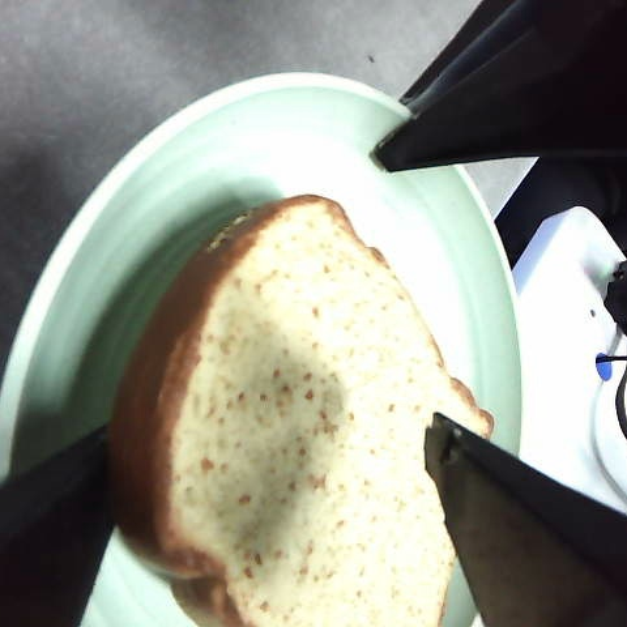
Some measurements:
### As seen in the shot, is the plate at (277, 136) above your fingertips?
Yes.

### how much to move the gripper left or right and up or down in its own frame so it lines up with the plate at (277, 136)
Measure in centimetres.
The gripper should go 0.1 centimeters left and 6.0 centimeters up.

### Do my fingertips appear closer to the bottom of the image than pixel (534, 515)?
No.

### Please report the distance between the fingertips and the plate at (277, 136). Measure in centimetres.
Approximately 8.2 centimeters.

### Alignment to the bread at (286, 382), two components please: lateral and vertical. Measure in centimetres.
You'd go 0.2 centimeters right and 1.1 centimeters up.

